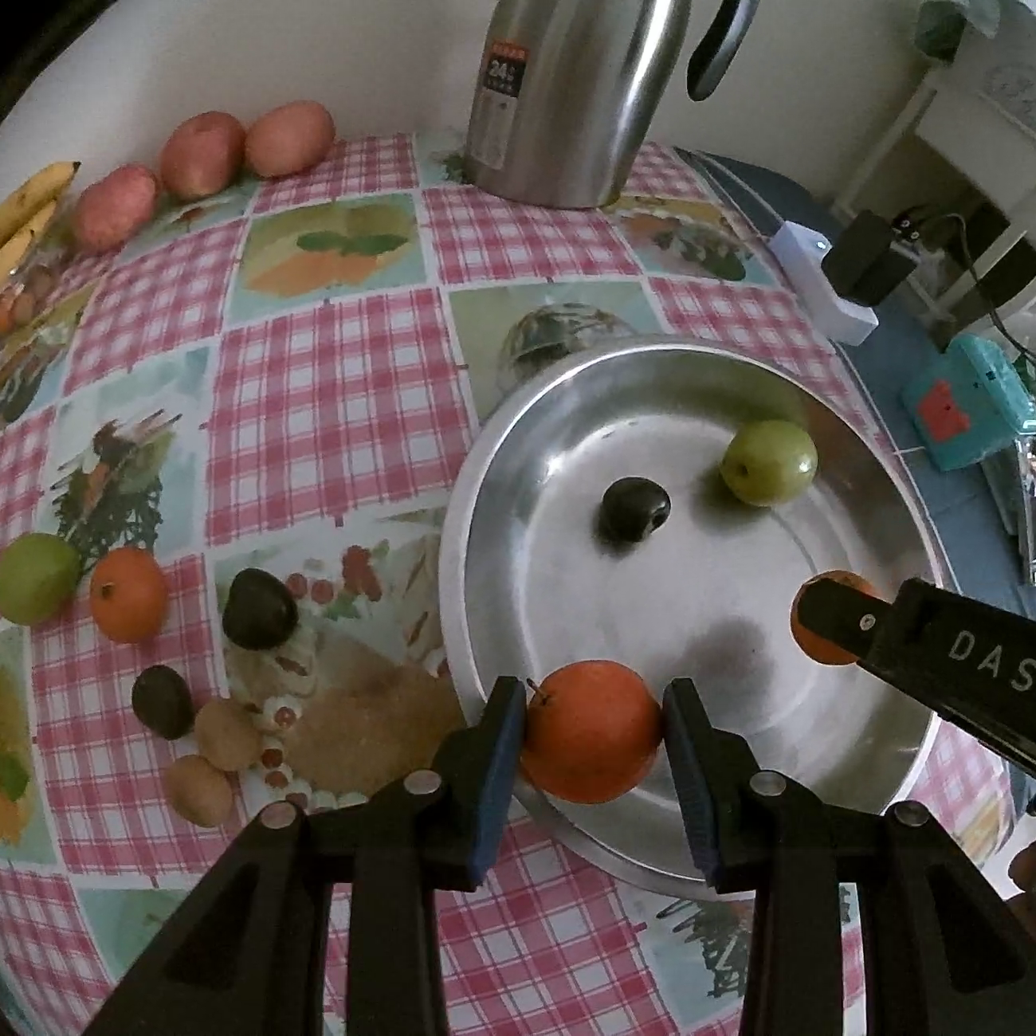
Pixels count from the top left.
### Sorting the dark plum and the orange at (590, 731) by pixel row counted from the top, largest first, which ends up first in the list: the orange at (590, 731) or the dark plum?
the orange

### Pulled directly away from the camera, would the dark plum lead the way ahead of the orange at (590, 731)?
yes

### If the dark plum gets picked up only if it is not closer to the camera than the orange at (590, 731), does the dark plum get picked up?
yes

